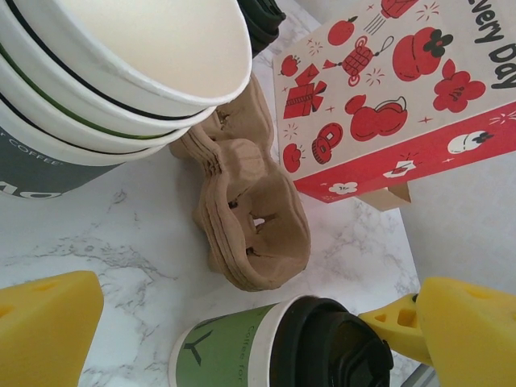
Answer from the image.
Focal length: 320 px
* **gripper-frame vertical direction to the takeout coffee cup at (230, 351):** down
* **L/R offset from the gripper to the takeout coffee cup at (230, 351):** 1.7 cm left
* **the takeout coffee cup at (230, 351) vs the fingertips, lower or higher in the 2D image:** lower
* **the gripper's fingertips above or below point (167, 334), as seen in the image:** above
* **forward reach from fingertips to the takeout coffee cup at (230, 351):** 4.6 cm
